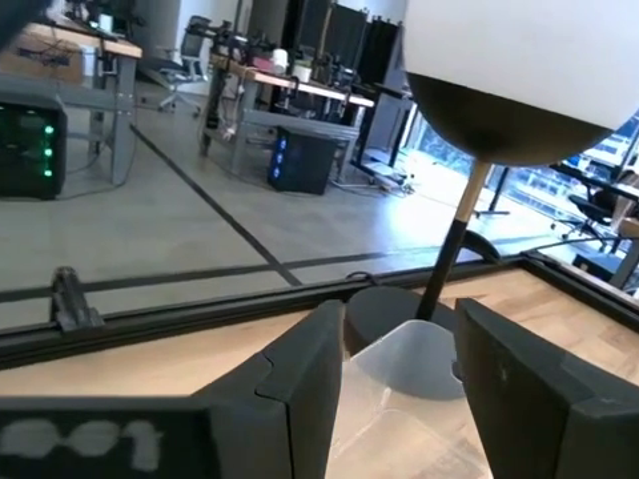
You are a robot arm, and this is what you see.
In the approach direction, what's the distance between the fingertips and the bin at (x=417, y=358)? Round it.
Around 21 cm to go.
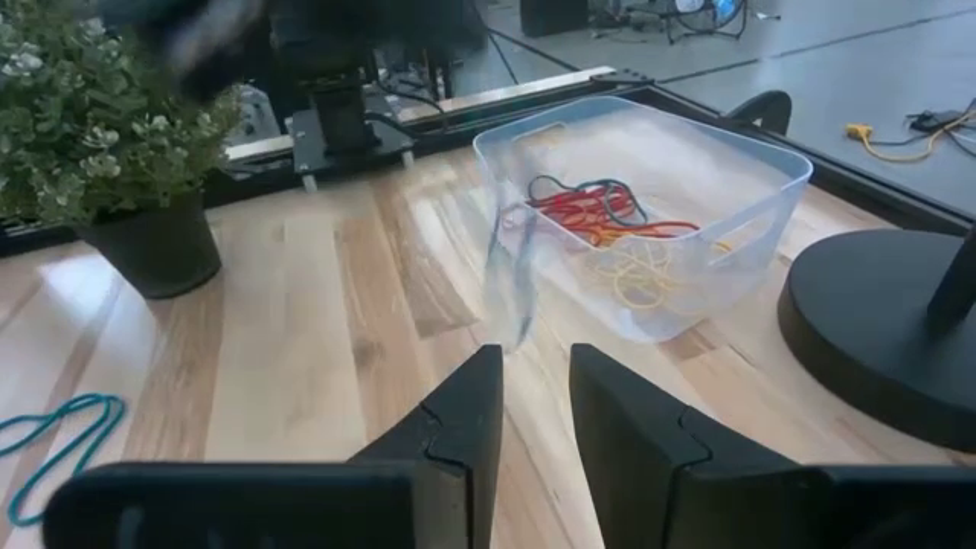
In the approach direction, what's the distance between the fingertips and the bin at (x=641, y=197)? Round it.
Around 34 cm to go.
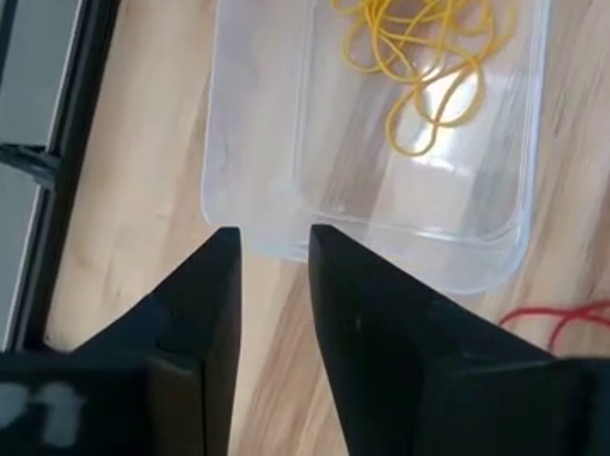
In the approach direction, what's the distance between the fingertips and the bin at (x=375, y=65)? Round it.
Around 20 cm to go.
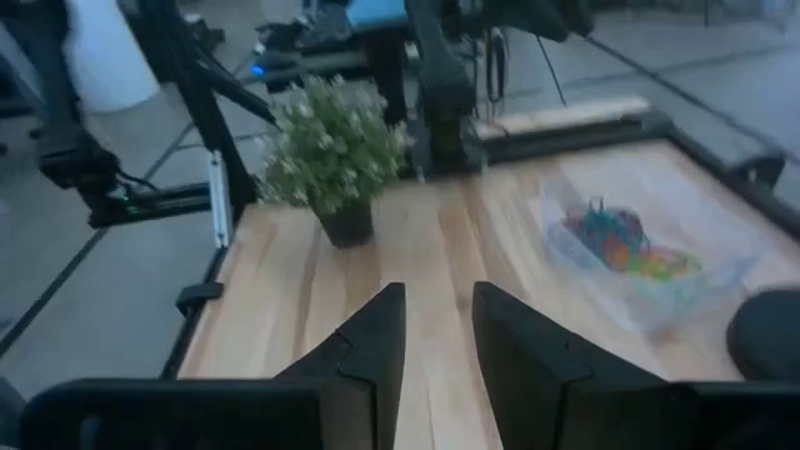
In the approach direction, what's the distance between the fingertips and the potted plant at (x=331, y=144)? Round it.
Around 35 cm to go.
